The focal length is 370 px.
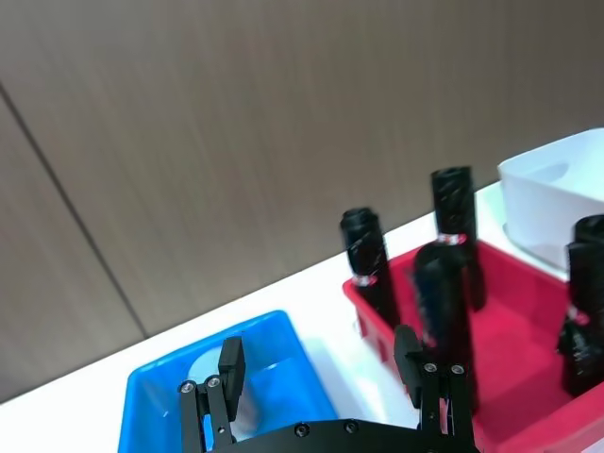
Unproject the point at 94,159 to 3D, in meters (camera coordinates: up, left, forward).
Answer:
(0.076, 0.260, 0.459)

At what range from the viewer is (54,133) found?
1.424 feet

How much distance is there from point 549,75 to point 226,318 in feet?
2.394

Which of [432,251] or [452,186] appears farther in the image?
[452,186]

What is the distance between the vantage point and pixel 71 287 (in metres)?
0.493

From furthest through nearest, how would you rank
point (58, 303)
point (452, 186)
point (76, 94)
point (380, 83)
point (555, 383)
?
point (380, 83), point (58, 303), point (76, 94), point (452, 186), point (555, 383)

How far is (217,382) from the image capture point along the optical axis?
0.156 m

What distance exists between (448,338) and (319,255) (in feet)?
1.168

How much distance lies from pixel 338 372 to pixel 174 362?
178 mm

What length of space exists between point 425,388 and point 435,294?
0.126m

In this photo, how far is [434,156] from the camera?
0.652 m

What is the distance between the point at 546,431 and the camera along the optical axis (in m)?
0.236

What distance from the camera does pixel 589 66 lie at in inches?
28.54

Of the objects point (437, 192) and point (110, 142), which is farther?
point (110, 142)

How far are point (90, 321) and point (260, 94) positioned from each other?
1.294 ft

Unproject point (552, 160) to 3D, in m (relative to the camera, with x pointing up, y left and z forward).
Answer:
(0.087, -0.360, 0.533)

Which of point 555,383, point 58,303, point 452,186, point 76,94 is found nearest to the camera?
point 555,383

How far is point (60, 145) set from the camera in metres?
0.440

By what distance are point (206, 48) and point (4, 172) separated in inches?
10.96

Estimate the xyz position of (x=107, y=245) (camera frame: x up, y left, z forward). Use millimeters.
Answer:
(-33, 263, 495)

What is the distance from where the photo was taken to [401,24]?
0.553 metres

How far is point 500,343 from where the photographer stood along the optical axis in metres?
0.384

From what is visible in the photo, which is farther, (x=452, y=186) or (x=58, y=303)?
(x=58, y=303)
